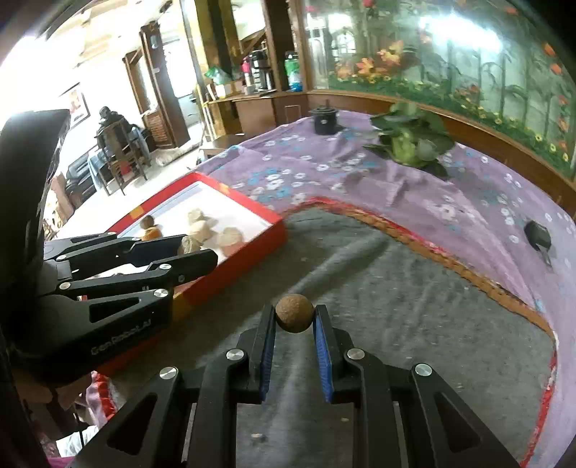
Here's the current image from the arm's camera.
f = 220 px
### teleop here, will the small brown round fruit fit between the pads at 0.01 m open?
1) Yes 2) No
2

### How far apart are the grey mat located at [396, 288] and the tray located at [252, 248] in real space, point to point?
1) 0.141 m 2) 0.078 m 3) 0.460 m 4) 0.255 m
1

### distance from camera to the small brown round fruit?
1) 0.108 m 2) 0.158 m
1

